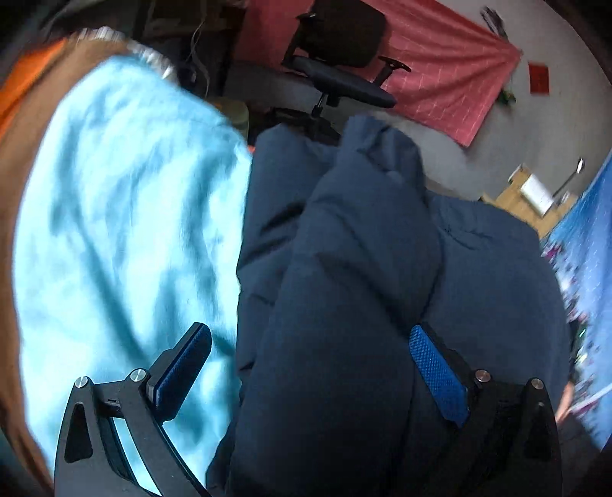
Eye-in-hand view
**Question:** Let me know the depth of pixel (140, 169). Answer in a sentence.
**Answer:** It's about 12cm away.

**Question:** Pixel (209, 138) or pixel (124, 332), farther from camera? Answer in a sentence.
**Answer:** It's pixel (209, 138).

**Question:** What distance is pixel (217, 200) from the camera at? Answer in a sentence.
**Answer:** I'd estimate 15cm.

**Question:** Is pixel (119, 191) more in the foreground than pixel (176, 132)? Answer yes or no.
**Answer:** Yes

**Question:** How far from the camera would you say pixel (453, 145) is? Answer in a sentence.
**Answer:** The camera is 149cm from pixel (453, 145).

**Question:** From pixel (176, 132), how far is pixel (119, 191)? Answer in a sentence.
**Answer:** It comes to 7cm.

